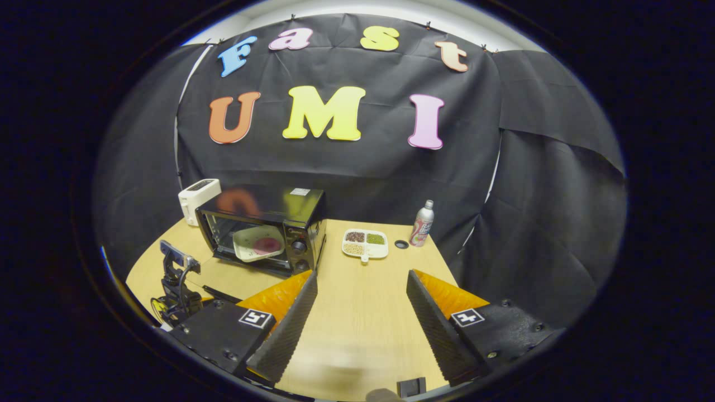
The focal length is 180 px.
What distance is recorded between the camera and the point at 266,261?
0.427 meters

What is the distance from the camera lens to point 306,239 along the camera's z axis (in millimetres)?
368

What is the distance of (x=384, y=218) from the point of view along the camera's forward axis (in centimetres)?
83.5

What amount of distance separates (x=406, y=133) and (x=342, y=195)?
42.4 cm

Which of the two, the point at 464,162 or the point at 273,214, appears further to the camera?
the point at 464,162

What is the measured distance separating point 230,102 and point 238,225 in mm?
717

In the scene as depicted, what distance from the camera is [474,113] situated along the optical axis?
2.003 ft

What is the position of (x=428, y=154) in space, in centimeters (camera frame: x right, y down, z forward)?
(30.4, -25.2, 71.5)

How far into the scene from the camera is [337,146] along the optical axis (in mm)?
717

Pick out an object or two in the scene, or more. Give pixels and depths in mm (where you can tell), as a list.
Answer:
- oven [262, 229]
- small dark disc [401, 244]: 633 mm
- white divided dish [366, 243]: 610 mm

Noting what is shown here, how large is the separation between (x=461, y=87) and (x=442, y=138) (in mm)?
346

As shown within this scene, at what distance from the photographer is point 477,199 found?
769mm

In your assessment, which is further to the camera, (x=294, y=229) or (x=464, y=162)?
(x=464, y=162)

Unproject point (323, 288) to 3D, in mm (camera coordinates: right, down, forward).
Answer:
(-96, 249, 417)

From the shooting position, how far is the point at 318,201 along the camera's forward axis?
469 millimetres

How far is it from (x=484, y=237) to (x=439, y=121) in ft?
2.204

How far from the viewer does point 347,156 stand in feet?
2.404
